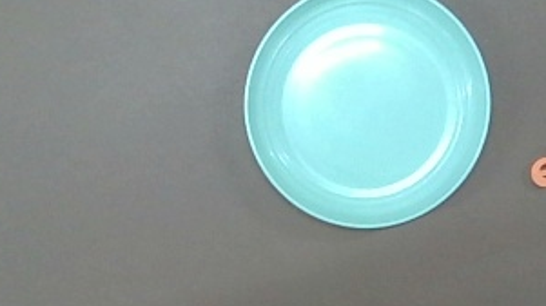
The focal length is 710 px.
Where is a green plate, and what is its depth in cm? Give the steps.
Pixel: (367, 93)
Opposite edges: (280, 191), (455, 17)
Size in the image = √((455 - 280)² + (191 - 17)²) = 247 px
Real size ≈ 19.7 cm
Depth = focal length · real size / size in the image = 710 · 19.7 / 247 = 56.6 cm
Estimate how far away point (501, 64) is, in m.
0.58
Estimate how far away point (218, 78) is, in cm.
58.6
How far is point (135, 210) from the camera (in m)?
0.60
